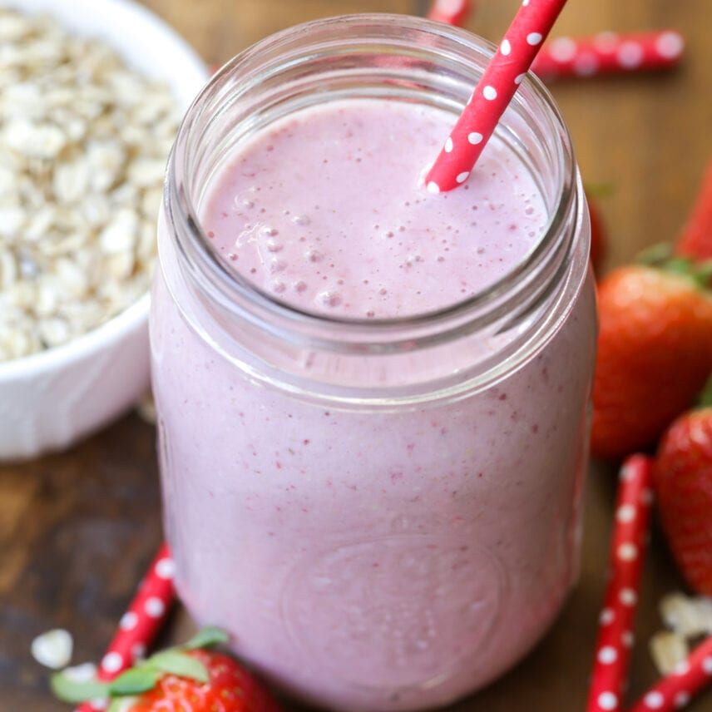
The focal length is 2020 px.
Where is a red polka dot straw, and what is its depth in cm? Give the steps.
Pixel: (610, 55)
Edges: (533, 61), (683, 46)
Apparent size = √((683 - 533)² + (61 - 46)²) = 151 px
Actual size ≈ 3.8 cm
Depth = focal length × actual size / apparent size = 2020 × 3.8 / 151 = 50.8 cm
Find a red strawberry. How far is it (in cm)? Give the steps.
Pixel: (595, 235)
Edges: (590, 195), (599, 270)
Apparent size = √((599 - 590)² + (270 - 195)²) = 76 px
Actual size ≈ 1.8 cm
Depth = focal length × actual size / apparent size = 2020 × 1.8 / 76 = 47.8 cm
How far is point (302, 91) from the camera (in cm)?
38.3
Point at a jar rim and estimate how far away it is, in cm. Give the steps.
Pixel: (364, 326)
Edges: (175, 223), (577, 190)
Apparent size = √((577 - 175)² + (223 - 190)²) = 403 px
Actual size ≈ 6.8 cm
Depth = focal length × actual size / apparent size = 2020 × 6.8 / 403 = 34.1 cm
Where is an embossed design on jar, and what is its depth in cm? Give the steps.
Pixel: (396, 608)
Edges: (284, 618), (504, 598)
Apparent size = √((504 - 284)² + (618 - 598)²) = 221 px
Actual size ≈ 4.3 cm
Depth = focal length × actual size / apparent size = 2020 × 4.3 / 221 = 39.3 cm
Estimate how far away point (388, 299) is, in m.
0.356
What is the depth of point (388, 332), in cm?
33.4
